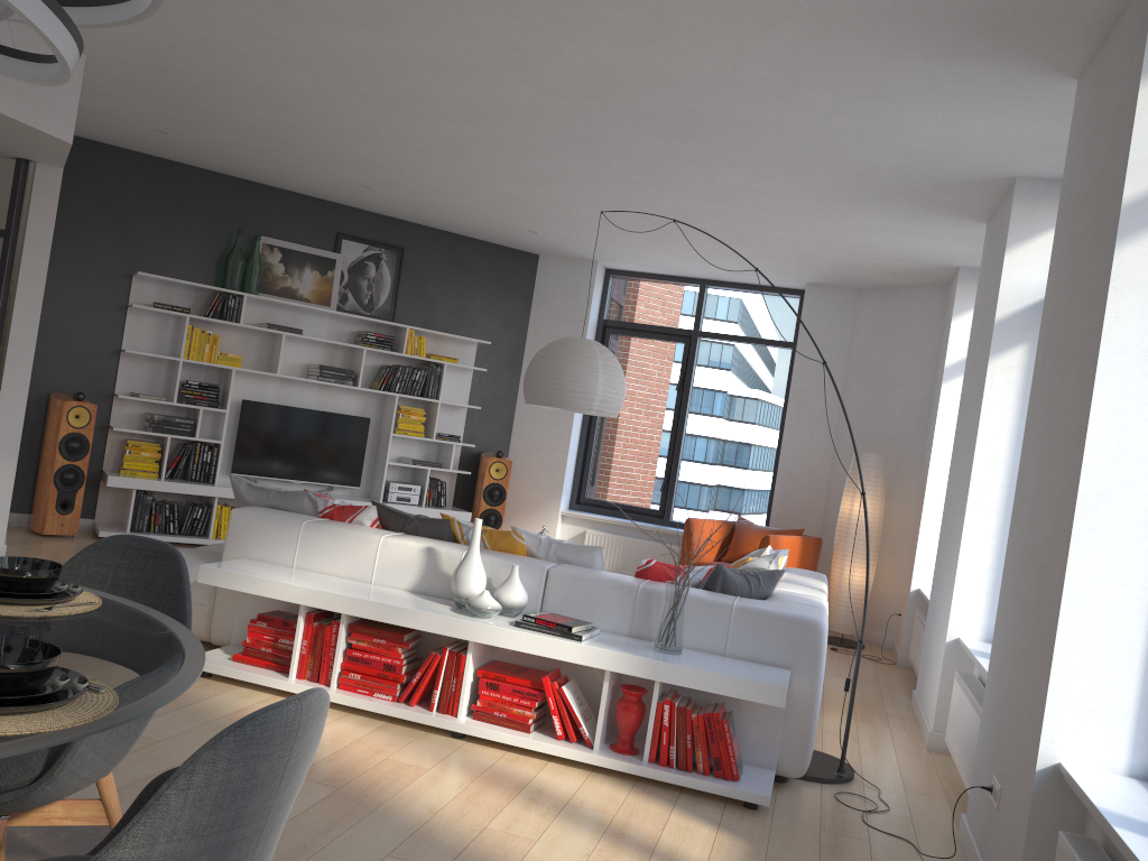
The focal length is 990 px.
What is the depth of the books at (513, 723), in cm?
423.9
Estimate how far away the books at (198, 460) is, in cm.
800.9
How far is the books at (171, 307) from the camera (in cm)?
780.0
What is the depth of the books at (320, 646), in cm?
447.0
